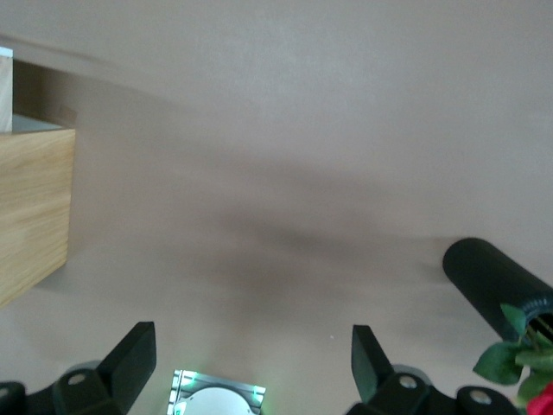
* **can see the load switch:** No.
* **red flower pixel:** [518, 360]
